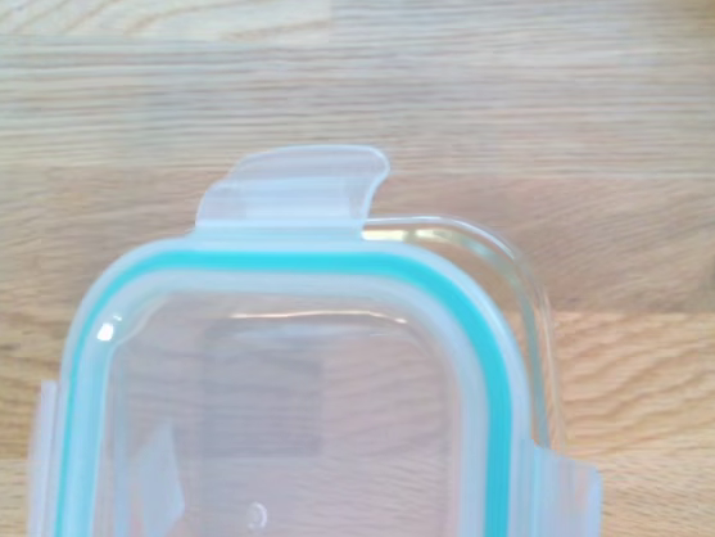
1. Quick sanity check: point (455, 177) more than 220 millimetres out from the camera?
Yes
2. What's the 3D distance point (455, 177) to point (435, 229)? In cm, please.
Approximately 2 centimetres
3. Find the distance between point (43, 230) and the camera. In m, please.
Approximately 0.28 metres
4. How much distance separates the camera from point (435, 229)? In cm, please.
Approximately 28 centimetres
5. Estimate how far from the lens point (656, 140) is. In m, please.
Approximately 0.29 metres
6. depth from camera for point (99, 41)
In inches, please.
Approximately 11 inches
